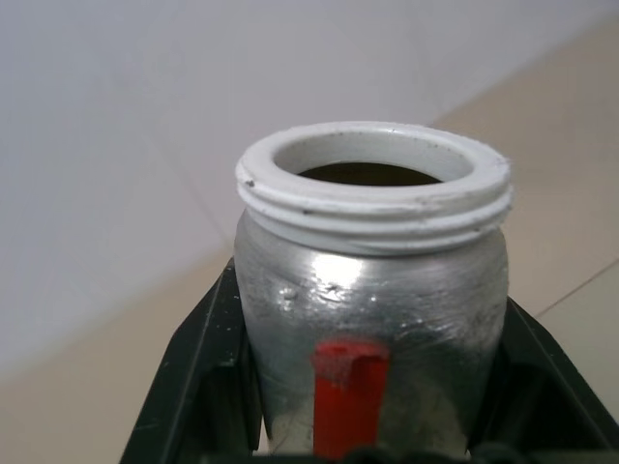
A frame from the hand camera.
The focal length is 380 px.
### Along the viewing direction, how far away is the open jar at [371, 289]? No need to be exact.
The open jar at [371, 289] sits about 5 cm away.

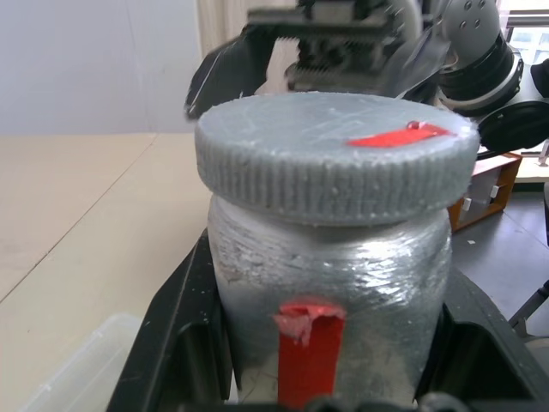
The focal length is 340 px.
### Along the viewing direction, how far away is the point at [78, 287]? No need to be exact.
The point at [78, 287] sits about 30 cm away.

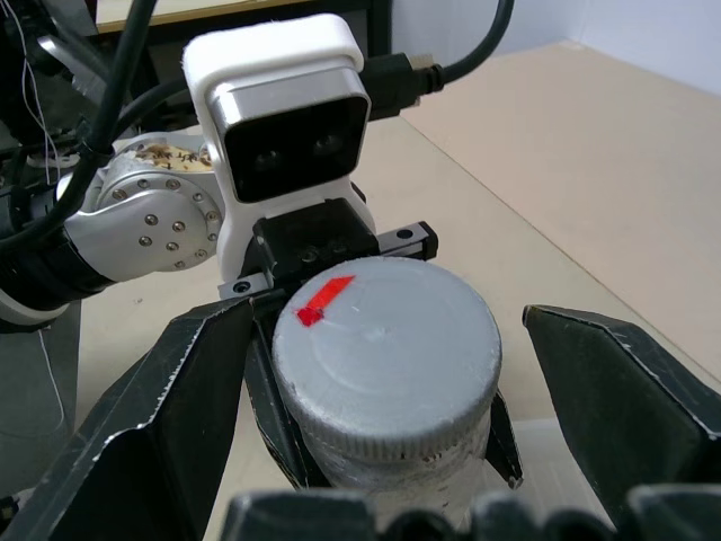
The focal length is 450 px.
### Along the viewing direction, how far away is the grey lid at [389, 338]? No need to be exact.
The grey lid at [389, 338] sits about 9 cm away.

